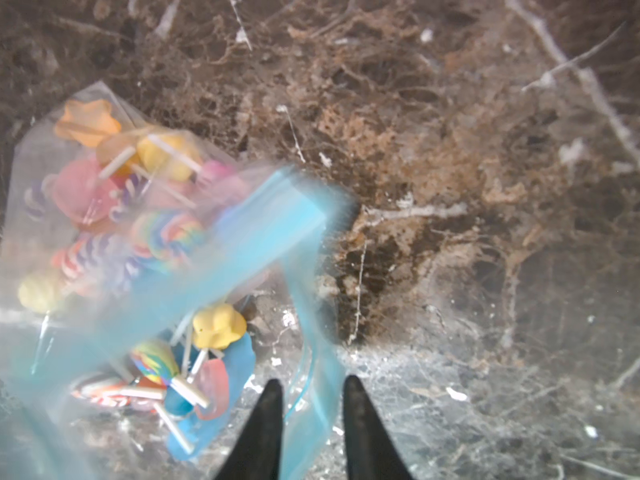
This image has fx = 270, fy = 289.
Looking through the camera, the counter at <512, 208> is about 4.3 inches away.
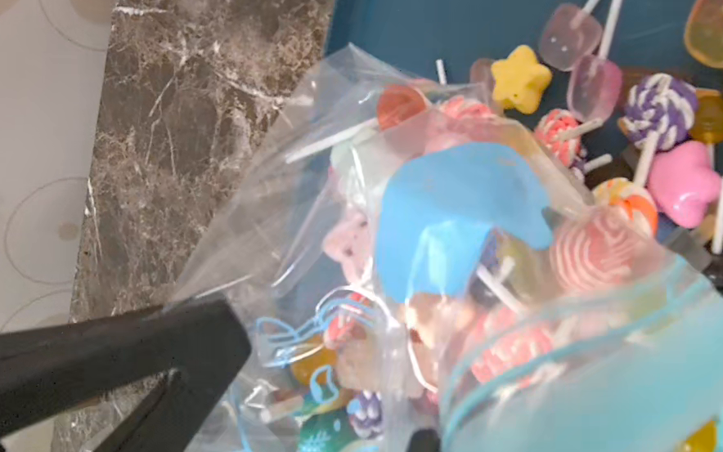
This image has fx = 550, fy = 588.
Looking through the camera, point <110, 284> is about 19.6 inches away.
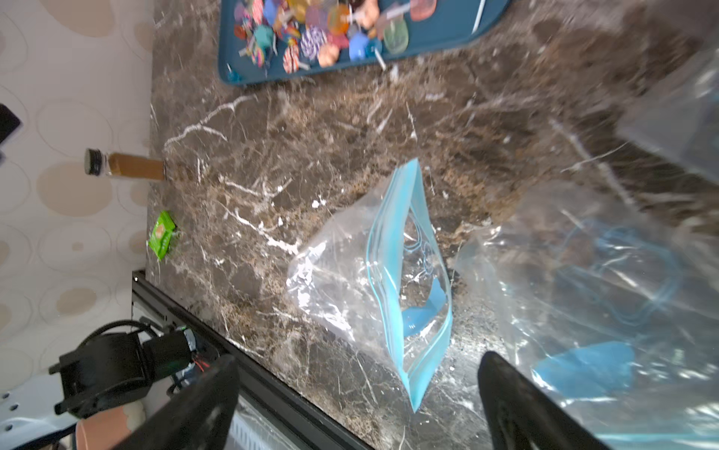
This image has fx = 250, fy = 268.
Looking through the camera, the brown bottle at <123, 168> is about 17.6 inches away.
